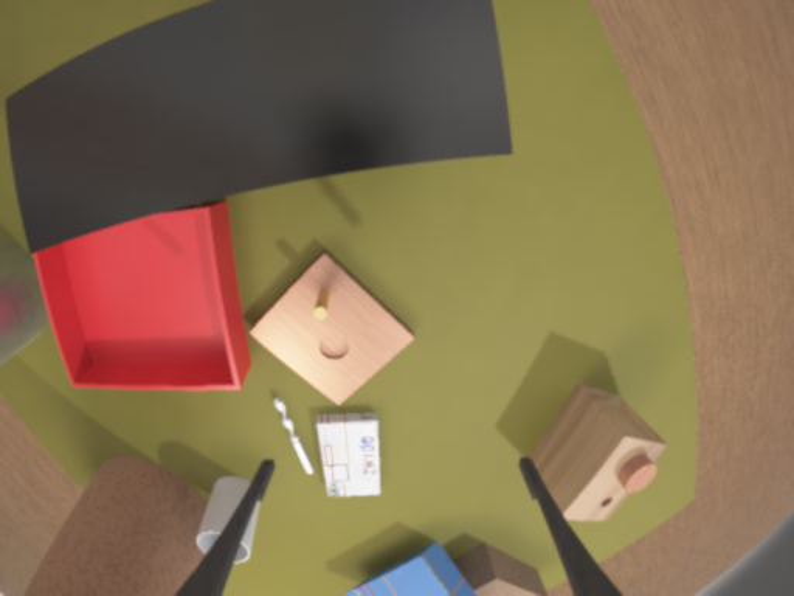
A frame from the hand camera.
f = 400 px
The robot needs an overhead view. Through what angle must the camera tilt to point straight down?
21°
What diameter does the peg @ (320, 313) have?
0.2 in
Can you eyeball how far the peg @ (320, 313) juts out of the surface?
1.0 in
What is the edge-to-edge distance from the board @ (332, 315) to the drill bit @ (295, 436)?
0.9 in
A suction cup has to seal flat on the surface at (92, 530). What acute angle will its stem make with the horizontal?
1°
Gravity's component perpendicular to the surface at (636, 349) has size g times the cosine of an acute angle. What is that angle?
0°
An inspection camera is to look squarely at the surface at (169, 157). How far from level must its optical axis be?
90°
